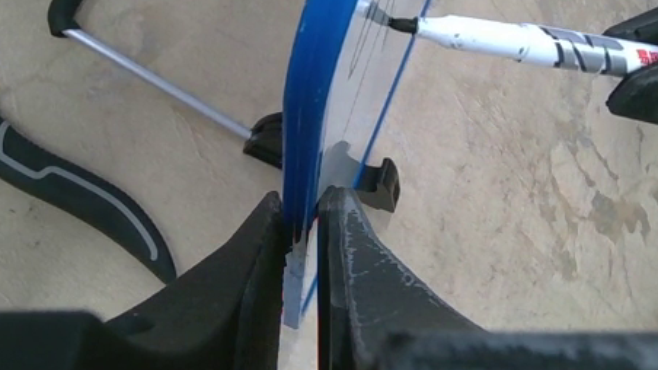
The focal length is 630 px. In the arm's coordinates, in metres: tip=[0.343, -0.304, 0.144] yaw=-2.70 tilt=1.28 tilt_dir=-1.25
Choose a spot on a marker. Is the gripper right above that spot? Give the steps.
Marker: pixel (548, 47)
Spot straight below the gripper: (204, 272)
Offset right in the image ≈ 0.048 m
Offset up in the image ≈ 0.035 m
Image right, in the arm's axes = (cos(yaw), sin(yaw)) = (cos(-2.70), sin(-2.70)) = (-0.904, -0.427)
Image up, in the arm's axes = (-sin(yaw), cos(yaw)) = (0.427, -0.904)
Move = offset right * image right + offset up * image up = 0.048 * (-0.904, -0.427) + 0.035 * (0.427, -0.904) = (-0.028, -0.052) m
Goal = tip + move = (0.343, -0.304) + (-0.028, -0.052) = (0.315, -0.356) m
Length of the move = sqrt((-0.028)^2 + (-0.052)^2) = 0.059 m
Lined up (within 0.02 m)? 0.059 >= 0.02, so no
